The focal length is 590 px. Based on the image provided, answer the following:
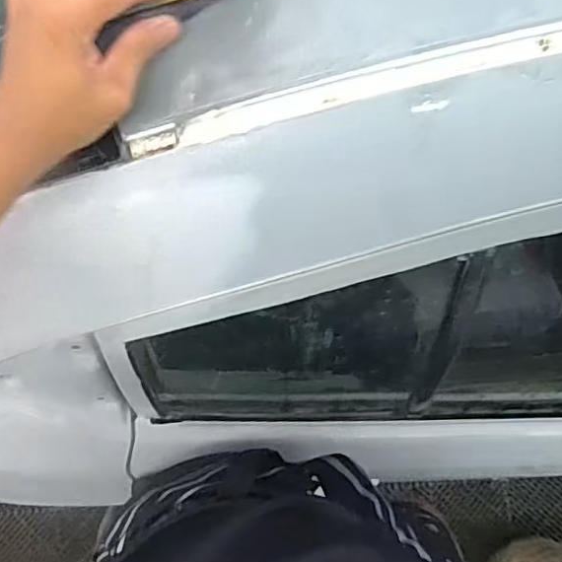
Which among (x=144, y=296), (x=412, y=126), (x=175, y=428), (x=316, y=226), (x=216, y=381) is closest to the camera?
(x=412, y=126)

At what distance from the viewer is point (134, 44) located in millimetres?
342

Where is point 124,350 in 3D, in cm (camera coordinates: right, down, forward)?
(-13.9, 6.0, 50.9)

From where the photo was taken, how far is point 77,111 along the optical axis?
331mm

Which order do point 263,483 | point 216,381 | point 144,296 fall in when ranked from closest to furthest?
point 144,296
point 263,483
point 216,381

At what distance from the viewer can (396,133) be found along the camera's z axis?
35.6 cm

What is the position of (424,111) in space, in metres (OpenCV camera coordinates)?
(0.083, -0.100, 0.348)

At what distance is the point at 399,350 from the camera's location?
52.8 cm

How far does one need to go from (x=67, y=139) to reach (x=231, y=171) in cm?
10.2

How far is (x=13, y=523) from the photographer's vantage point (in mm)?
1498

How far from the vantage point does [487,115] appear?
34.7cm

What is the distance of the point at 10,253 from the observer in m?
0.425

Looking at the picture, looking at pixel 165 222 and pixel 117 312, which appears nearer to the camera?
pixel 165 222

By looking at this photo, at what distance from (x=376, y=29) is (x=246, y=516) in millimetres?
348

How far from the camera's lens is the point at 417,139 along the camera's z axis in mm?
356

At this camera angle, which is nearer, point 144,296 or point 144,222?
point 144,222

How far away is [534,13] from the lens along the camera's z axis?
33.9 cm

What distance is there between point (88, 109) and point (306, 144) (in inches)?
5.26

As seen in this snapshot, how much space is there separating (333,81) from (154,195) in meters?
0.136

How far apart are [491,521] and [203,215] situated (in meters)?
1.523

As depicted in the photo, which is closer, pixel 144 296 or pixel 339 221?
pixel 339 221

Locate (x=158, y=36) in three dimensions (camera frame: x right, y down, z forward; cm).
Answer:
(-7.7, -15.2, 35.1)

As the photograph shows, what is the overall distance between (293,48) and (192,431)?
50.1cm
